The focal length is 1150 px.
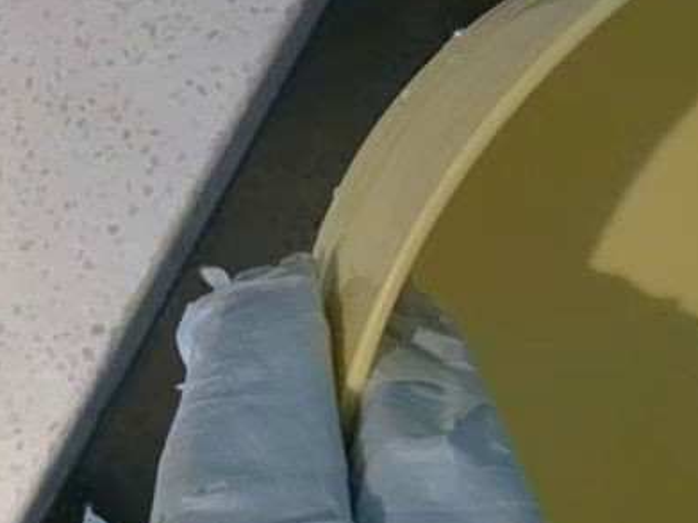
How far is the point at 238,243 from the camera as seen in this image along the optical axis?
0.358 metres

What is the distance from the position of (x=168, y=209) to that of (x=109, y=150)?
1.06 inches

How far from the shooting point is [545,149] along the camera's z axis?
0.549 ft

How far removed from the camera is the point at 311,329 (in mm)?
114

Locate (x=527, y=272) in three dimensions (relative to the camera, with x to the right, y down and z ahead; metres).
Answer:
(0.026, 0.002, 0.174)

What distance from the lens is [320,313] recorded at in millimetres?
119

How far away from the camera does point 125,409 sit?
347 millimetres

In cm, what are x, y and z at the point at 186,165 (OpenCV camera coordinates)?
(-4.8, -2.8, 33.5)

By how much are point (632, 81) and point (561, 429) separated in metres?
0.053

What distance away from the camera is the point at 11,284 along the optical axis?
35.0cm

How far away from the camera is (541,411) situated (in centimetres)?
17.9

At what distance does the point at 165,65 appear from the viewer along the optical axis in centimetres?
34.0

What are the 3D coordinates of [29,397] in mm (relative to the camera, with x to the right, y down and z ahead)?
(-99, 42, 344)

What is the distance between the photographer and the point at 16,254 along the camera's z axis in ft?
1.148

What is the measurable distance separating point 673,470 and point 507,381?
0.108 feet
